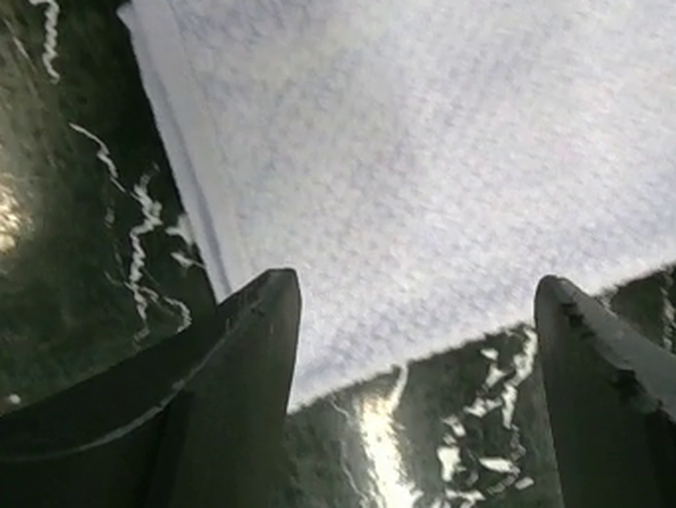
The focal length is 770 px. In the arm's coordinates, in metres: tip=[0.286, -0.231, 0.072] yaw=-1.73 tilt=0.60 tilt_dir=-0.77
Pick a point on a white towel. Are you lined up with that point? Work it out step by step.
White towel: pixel (591, 54)
Going straight down, the gripper lands at: (339, 199)
Gap right in the picture ≈ 0.066 m
Gap up in the picture ≈ 0.034 m
Picture right, in the arm's axes = (cos(yaw), sin(yaw)) = (cos(-1.73), sin(-1.73)) = (-0.159, -0.987)
Picture up, in the arm's axes = (-sin(yaw), cos(yaw)) = (0.987, -0.159)
Move = gap right · picture right + gap up · picture up = 0.066 · (-0.159, -0.987) + 0.034 · (0.987, -0.159) = (0.023, -0.071) m
Target = tip + move = (0.286, -0.231) + (0.023, -0.071) = (0.309, -0.302) m
Length of the move = √(0.023² + (-0.071)²) = 0.075 m
Lined up (within 0.02 m)? 0.075 ≥ 0.02, so no
